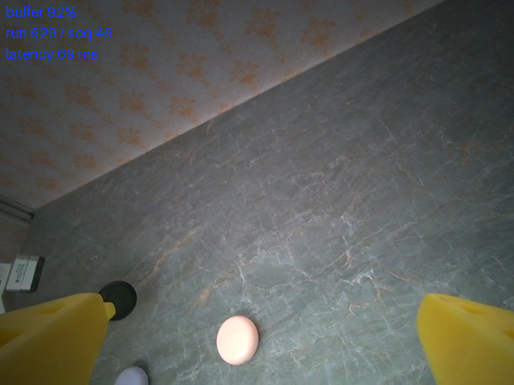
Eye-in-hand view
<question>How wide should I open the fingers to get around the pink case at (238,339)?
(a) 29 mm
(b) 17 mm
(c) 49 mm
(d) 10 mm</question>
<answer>(c) 49 mm</answer>
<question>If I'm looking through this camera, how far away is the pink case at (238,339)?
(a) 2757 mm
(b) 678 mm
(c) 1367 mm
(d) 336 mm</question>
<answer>(d) 336 mm</answer>
